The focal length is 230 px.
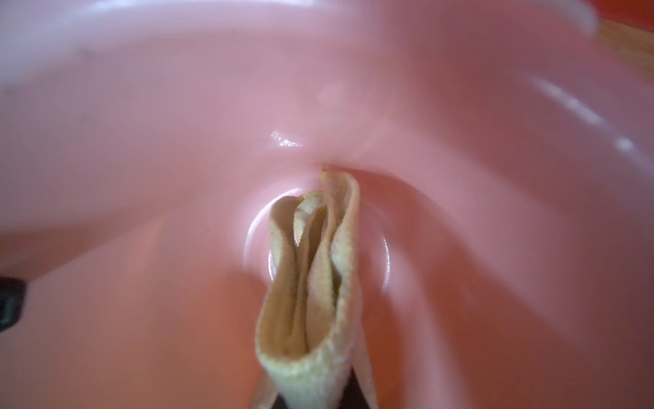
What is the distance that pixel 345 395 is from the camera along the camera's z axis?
0.052 meters

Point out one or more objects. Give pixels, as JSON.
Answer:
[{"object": "cream-beige cloth", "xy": [312, 284]}]

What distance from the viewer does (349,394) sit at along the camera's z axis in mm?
53
